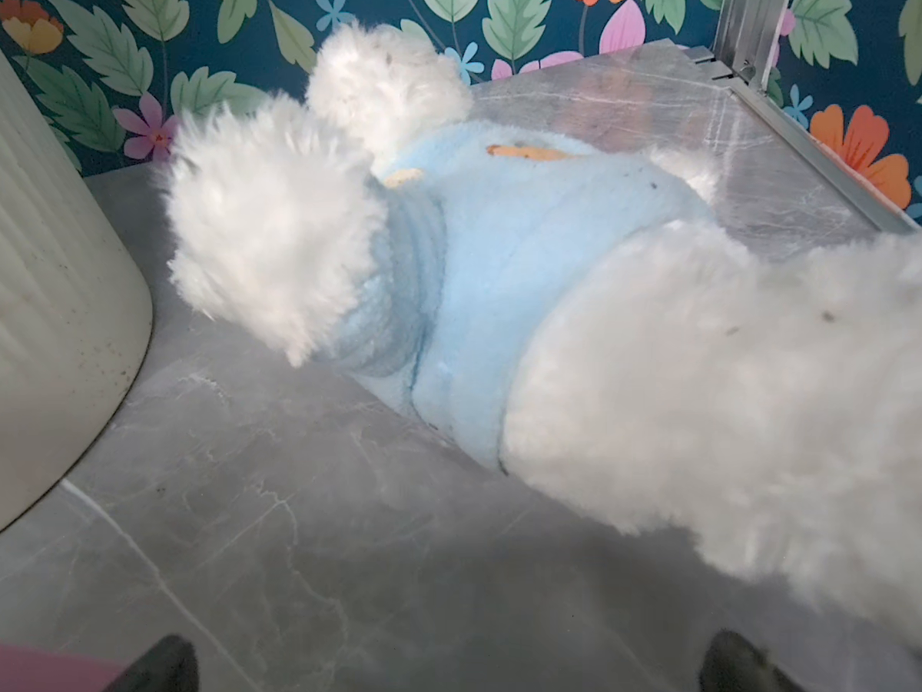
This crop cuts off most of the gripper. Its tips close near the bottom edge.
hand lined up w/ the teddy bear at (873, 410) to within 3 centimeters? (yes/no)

no

